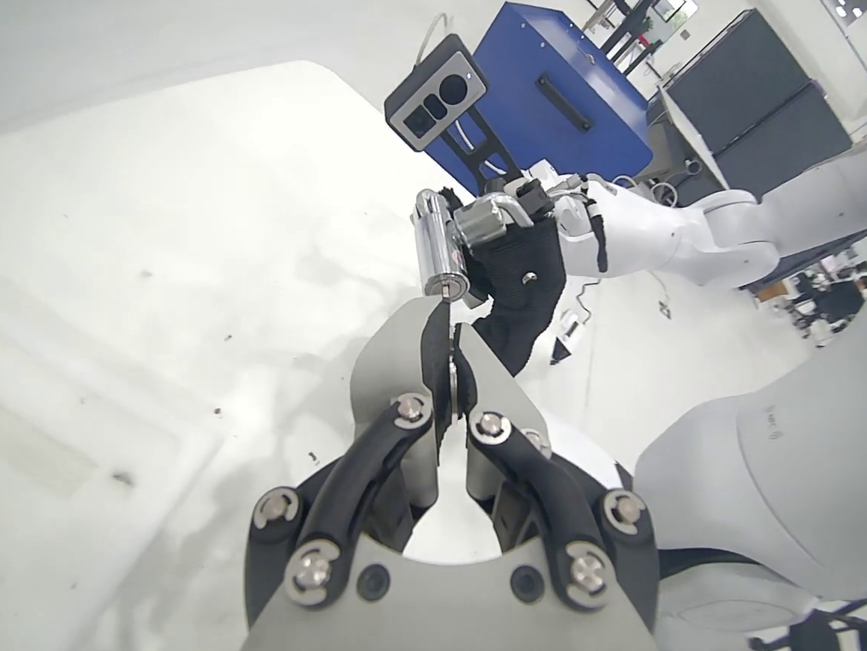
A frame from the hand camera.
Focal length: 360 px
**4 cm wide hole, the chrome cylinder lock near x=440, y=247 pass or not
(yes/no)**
yes

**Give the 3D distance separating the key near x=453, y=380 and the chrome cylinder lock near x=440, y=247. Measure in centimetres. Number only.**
6.0

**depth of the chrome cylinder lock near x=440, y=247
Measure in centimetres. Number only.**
14.9

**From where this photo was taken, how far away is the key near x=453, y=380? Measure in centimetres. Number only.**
11.9

